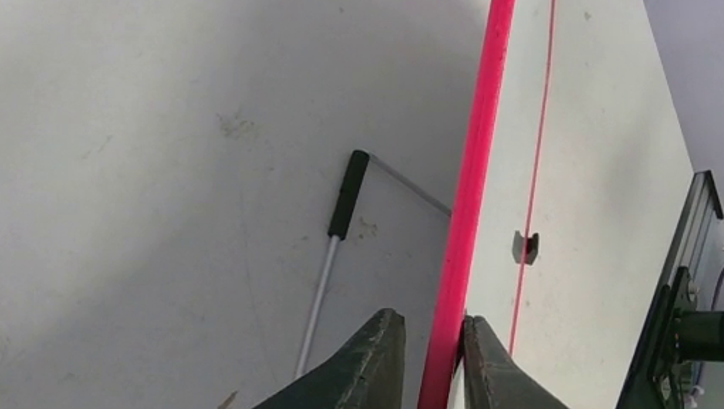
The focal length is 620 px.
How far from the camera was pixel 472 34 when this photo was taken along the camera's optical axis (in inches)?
18.33

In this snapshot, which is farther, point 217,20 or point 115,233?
point 217,20

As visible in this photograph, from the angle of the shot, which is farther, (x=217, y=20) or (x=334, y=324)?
(x=334, y=324)

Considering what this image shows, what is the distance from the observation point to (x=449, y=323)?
4.97 inches

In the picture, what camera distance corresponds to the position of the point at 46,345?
24.0cm

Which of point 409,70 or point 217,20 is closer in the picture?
point 217,20

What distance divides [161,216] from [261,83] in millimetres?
89

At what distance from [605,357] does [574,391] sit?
0.074 metres

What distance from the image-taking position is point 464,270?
13.2cm

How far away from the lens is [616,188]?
632 mm

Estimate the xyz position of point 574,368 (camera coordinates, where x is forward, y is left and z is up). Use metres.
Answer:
(0.527, -0.192, -0.148)

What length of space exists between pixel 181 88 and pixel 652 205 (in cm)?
60.0

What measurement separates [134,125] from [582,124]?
0.445m

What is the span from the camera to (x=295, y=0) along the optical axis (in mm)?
347

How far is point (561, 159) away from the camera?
549 mm

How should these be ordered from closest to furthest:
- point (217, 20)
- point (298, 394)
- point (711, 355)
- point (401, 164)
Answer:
point (298, 394), point (217, 20), point (401, 164), point (711, 355)

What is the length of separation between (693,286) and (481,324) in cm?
78.4

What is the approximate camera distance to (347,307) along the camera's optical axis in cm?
34.5

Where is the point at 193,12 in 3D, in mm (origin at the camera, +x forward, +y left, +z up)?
(303, 75, 88)

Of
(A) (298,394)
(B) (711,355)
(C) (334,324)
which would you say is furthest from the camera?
(B) (711,355)

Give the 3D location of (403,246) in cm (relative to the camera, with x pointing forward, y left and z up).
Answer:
(38.4, -2.7, -2.6)

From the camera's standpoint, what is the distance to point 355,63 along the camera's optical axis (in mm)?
374

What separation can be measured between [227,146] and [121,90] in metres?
0.052
